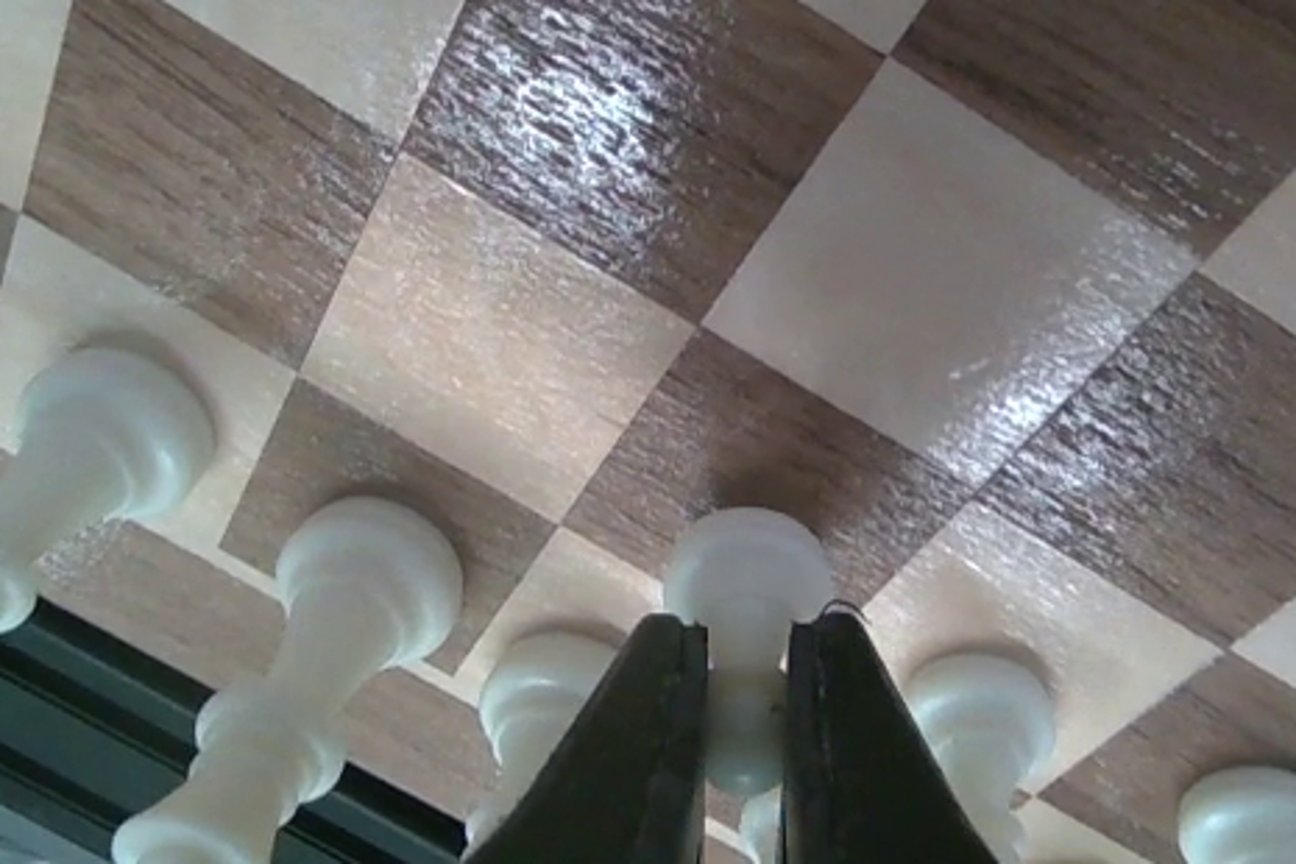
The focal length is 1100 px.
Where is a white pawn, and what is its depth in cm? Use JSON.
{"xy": [366, 575], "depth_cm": 11.2}
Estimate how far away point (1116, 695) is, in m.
0.112
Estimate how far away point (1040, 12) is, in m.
0.081
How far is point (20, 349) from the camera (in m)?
0.115
